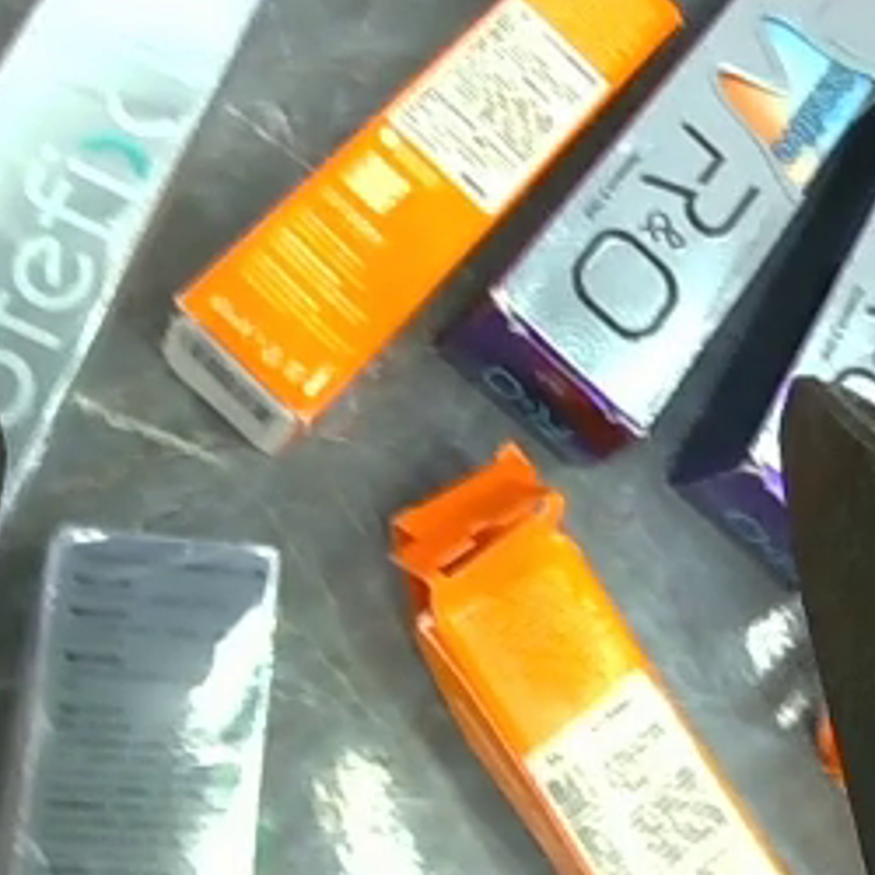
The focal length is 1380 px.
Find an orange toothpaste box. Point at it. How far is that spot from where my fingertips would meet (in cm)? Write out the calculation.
Where the fingertips would meet: at (386, 418), depth ≈ 14.9 cm
Orange toothpaste box: at (558, 698), depth ≈ 29.0 cm
Ahead = object depth − fingertip depth = 29.0 − 14.9 = 14.1 cm
Right of the fingertips ≈ 3.5 cm
Down from the fingertips ≈ 7.7 cm
Distance = √(ahead² + right² + down²) = √(14.1² + 3.5² + 7.7²) = 16.4 cm
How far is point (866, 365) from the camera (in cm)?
33.5
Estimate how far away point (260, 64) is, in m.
0.356
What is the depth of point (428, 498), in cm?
32.9
